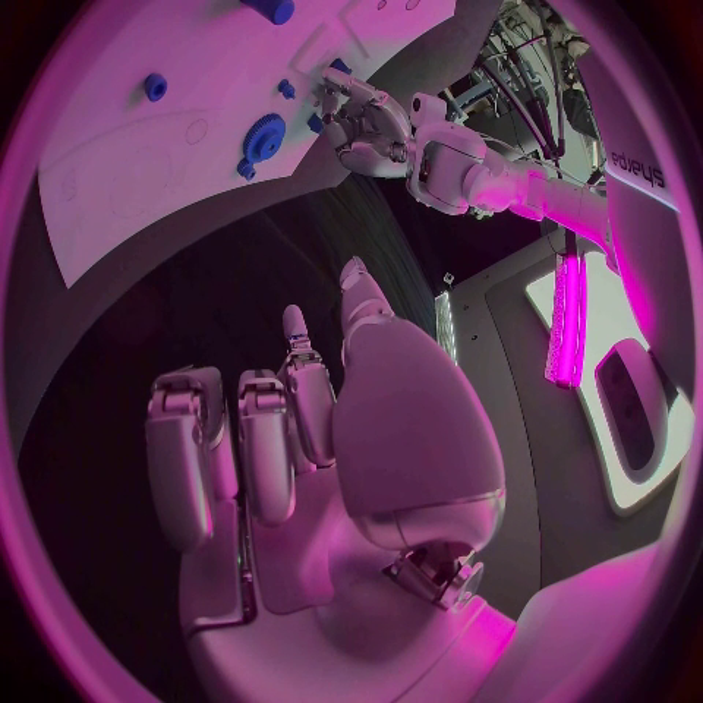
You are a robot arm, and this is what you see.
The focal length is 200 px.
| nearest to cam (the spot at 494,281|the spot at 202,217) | spot at 202,217 |
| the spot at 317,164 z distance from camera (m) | 0.40 |
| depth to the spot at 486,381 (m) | 1.52 |
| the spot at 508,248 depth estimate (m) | 2.18 |
